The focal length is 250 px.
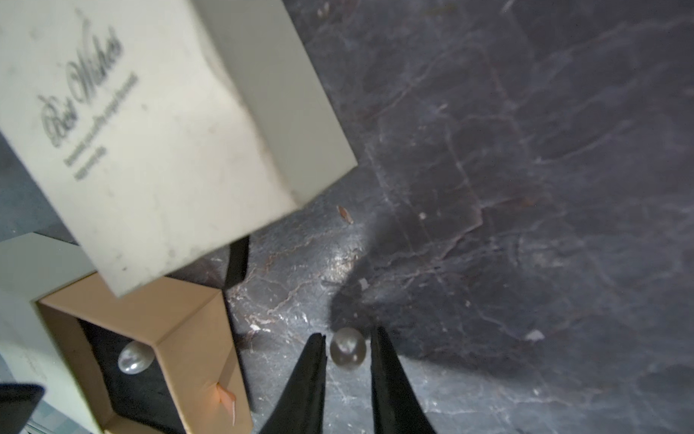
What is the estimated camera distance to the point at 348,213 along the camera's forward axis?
0.084 metres

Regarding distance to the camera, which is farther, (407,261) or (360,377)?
(360,377)

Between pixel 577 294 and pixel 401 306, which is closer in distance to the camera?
pixel 577 294

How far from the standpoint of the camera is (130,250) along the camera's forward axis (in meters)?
0.070

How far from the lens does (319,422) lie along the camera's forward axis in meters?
0.084

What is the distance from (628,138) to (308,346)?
3.79 inches

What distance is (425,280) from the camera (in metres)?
0.083

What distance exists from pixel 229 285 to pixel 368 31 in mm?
110

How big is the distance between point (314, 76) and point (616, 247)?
0.283 feet

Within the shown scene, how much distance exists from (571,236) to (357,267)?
6.0 centimetres

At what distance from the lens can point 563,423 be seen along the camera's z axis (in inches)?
3.29

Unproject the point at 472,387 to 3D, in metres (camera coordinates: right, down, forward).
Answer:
(0.044, 0.056, 0.091)

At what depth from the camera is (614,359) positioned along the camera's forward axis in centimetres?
7.1

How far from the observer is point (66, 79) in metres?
0.055

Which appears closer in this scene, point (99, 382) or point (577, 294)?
point (577, 294)

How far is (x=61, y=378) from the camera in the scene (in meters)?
0.137

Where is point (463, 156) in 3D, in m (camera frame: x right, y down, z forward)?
(0.030, -0.015, 0.066)

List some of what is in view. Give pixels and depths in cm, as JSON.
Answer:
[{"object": "open tan drawer", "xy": [194, 326], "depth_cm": 10.4}, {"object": "grey counter", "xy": [539, 186], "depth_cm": 6.3}]
